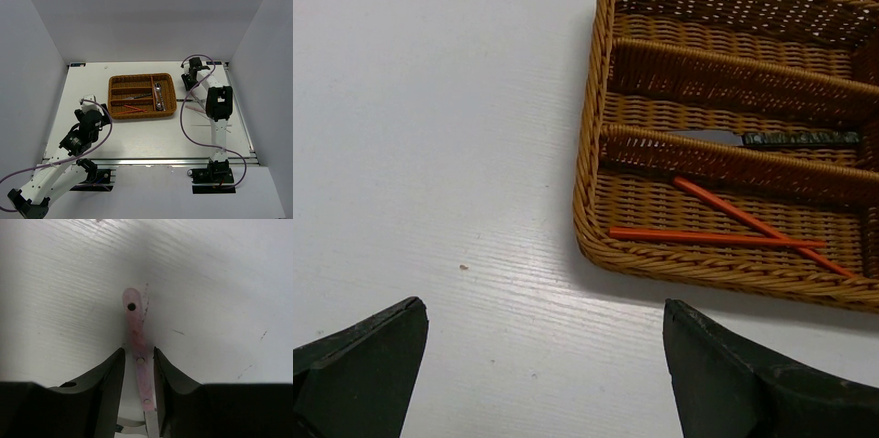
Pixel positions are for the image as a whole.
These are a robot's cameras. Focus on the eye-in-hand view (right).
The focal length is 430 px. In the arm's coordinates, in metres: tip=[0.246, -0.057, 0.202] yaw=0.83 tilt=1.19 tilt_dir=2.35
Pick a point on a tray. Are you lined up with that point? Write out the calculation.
Tray: pixel (591, 213)
Going straight down, the gripper lands at: (524, 355)
Error right in the image ≈ 0.042 m
Error up in the image ≈ 0.094 m
Image right, in the arm's axes = (cos(yaw), sin(yaw)) = (cos(0.83), sin(0.83)) = (0.675, 0.738)
Image up, in the arm's axes = (-sin(yaw), cos(yaw)) = (-0.738, 0.675)
Move = error right · image right + error up · image up = 0.042 · (0.675, 0.738) + 0.094 · (-0.738, 0.675) = (-0.041, 0.094) m
New position = tip + move = (0.246, -0.057) + (-0.041, 0.094) = (0.205, 0.037) m
Distance to move = √((-0.041)² + 0.094²) = 0.103 m
Lined up (within 0.02 m)? 0.103 ≥ 0.02, so no
